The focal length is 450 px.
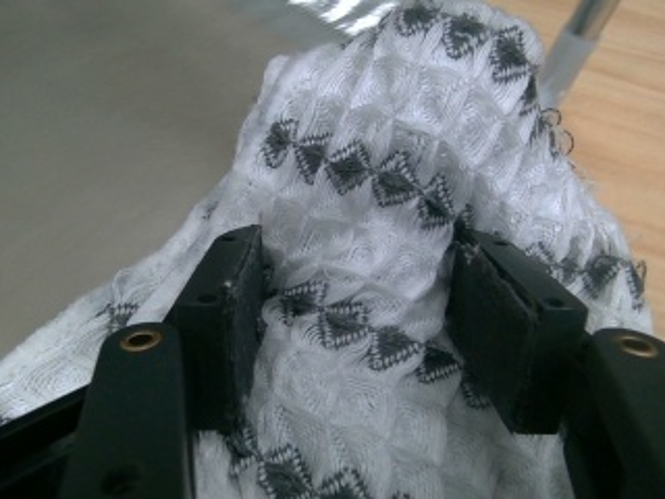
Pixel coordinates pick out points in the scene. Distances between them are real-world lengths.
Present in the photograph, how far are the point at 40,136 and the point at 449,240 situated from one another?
125mm

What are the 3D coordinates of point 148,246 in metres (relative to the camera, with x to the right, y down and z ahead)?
(-0.049, -0.001, 0.118)

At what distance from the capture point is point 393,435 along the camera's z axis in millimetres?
81

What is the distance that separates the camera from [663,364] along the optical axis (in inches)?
2.36

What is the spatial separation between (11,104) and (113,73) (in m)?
0.033

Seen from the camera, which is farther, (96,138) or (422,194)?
(96,138)

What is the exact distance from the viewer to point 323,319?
89mm

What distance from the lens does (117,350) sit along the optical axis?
62 millimetres

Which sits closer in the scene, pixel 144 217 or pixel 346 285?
pixel 346 285

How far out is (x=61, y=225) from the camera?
0.120 m

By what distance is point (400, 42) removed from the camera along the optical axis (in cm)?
9.5

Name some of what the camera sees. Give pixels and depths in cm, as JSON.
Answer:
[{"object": "white waffle-weave cloth", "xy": [402, 208], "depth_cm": 9.2}, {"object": "corner post", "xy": [580, 34], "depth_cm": 16.3}]

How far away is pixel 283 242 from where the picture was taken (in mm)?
96

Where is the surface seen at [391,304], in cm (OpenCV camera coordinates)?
(1.2, 1.1, 9.0)

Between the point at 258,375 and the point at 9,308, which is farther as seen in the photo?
the point at 9,308

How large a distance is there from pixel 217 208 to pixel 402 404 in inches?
2.28

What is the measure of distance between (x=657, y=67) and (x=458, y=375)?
0.529 feet

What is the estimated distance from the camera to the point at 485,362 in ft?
0.264
